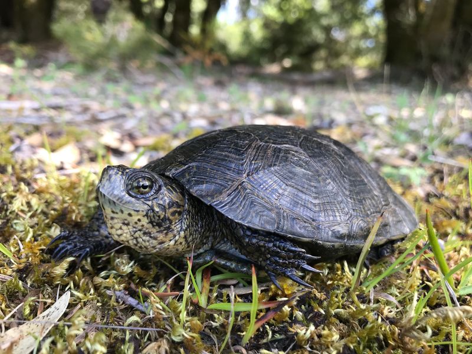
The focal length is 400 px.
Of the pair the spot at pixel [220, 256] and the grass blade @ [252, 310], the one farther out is the spot at pixel [220, 256].
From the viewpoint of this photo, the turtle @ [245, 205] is 17.9 cm away.
